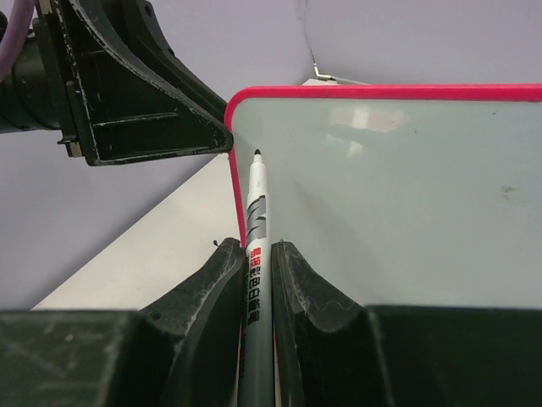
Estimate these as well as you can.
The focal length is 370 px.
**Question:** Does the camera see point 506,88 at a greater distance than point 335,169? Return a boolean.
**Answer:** false

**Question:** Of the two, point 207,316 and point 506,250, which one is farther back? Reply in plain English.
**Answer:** Looks like point 506,250.

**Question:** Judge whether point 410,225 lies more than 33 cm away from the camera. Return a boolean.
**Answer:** false

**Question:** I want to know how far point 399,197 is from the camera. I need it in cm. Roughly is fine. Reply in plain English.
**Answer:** I'd estimate 18 cm.

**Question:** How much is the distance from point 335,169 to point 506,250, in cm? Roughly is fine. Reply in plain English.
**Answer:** 8 cm

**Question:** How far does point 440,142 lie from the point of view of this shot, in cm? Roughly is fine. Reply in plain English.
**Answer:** Its depth is about 16 cm.

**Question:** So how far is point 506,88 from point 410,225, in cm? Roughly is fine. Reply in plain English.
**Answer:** I get 7 cm.

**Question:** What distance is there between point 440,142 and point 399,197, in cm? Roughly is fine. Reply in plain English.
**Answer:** It comes to 3 cm.

